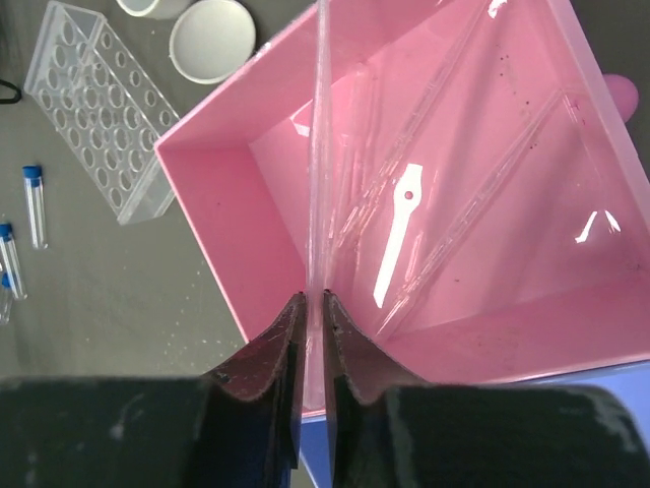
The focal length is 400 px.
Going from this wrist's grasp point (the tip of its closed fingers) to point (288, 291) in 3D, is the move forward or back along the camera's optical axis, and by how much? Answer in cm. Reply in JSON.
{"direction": "forward", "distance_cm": 8.1}

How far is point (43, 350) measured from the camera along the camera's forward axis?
46.9cm

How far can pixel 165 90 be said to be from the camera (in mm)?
274

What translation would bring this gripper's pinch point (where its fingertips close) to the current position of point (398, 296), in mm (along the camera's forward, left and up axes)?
(77, -45, -8)

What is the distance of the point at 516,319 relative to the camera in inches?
7.04

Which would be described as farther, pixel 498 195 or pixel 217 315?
pixel 217 315

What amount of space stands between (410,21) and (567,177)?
9.8 cm

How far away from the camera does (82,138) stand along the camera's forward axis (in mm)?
281

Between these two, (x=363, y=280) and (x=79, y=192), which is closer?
(x=363, y=280)

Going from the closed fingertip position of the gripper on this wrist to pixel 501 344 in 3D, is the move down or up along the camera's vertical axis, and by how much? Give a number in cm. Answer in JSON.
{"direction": "down", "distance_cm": 2.0}

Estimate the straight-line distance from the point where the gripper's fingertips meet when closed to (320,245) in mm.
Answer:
21

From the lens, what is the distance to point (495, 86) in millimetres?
177

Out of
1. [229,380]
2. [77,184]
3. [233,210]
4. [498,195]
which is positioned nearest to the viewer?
[229,380]

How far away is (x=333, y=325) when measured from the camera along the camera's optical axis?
4.21 inches

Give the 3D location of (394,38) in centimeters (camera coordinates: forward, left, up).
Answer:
(18.9, -3.3, 10.0)

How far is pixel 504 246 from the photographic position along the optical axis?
19.2 centimetres

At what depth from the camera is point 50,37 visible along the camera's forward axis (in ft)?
0.873

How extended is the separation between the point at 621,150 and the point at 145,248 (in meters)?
0.321

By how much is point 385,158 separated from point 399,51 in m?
0.051

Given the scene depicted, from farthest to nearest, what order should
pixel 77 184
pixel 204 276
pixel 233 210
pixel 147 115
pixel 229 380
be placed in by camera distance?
pixel 77 184
pixel 204 276
pixel 147 115
pixel 233 210
pixel 229 380

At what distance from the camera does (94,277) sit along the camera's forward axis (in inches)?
14.81

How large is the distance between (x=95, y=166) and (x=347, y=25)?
21.4 cm

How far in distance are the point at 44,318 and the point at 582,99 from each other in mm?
530

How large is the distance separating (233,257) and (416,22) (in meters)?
0.143

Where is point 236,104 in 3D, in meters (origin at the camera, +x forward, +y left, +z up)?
(0.183, 0.041, 0.066)

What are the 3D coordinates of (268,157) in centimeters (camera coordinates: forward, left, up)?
(24.3, 3.4, 5.5)

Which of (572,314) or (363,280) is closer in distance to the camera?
(572,314)
